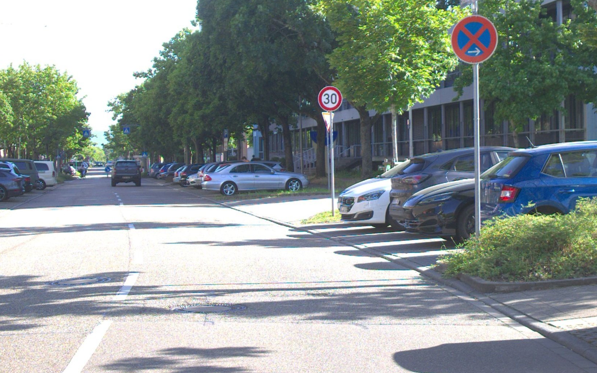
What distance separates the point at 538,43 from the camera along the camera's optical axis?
46.8 metres

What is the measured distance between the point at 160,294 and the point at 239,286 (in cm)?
114

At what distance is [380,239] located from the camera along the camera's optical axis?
2290 cm

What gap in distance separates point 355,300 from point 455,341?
3103 millimetres

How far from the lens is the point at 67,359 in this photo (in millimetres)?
9336

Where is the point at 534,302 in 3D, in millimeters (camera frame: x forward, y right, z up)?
(12566, 2384, -1169)

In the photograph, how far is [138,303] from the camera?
42.1 ft

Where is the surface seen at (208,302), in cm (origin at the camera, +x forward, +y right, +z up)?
(1291, -93, -119)

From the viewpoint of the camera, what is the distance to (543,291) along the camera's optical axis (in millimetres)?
13060

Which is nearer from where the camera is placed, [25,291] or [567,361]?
[567,361]

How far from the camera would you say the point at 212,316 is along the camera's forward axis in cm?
1187

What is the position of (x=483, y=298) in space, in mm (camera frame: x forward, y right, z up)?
(13244, 1967, -1185)

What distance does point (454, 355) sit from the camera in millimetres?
9676

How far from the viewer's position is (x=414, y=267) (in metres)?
17.1

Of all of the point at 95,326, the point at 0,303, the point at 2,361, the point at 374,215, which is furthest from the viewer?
the point at 374,215

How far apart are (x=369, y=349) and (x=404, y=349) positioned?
287 millimetres

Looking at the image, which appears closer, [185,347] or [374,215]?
[185,347]

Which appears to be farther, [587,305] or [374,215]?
[374,215]

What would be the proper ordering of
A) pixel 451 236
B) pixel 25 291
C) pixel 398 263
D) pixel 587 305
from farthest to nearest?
pixel 451 236 > pixel 398 263 > pixel 25 291 > pixel 587 305

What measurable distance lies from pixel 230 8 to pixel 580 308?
4018cm

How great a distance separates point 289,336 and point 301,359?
113cm

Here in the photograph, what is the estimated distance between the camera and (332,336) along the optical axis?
10633 millimetres

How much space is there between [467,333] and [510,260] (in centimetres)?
357
